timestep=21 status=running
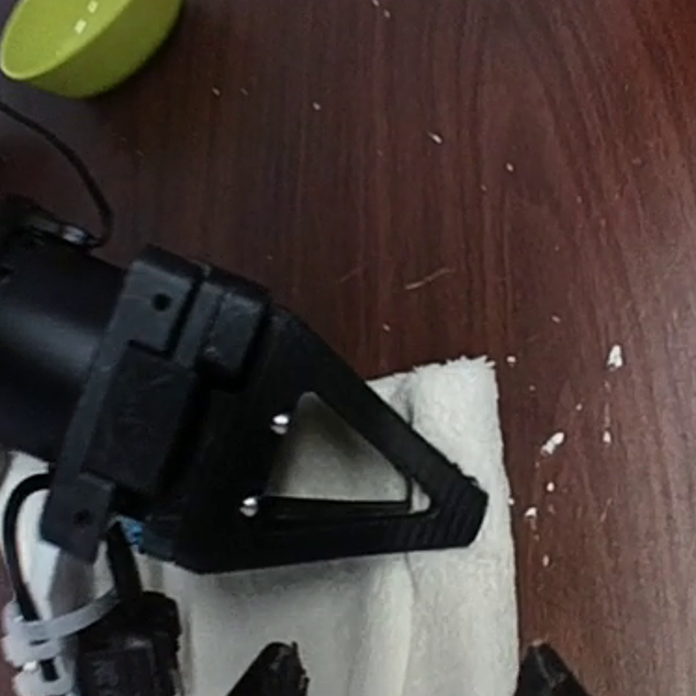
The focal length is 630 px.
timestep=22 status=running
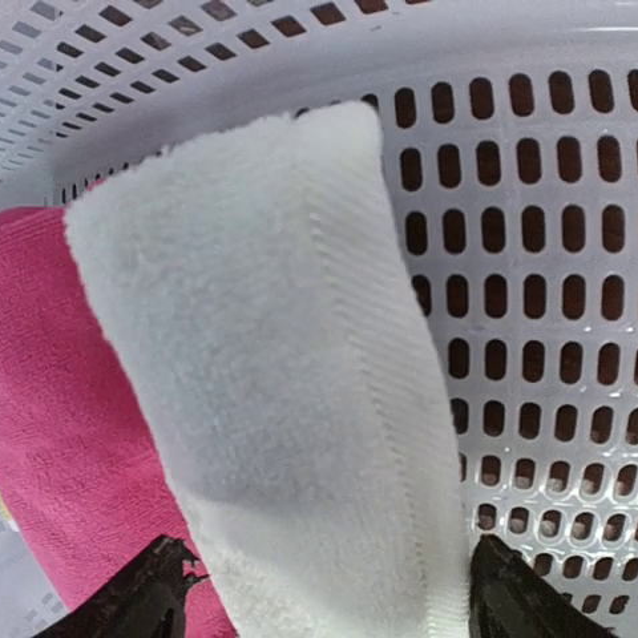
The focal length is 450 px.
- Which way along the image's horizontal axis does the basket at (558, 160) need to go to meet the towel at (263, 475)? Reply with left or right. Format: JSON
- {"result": "left"}
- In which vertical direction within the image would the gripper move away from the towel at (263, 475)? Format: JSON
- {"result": "down"}
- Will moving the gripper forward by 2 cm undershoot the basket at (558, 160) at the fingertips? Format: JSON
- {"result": true}
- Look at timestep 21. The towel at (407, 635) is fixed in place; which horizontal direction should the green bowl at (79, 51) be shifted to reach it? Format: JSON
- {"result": "right"}
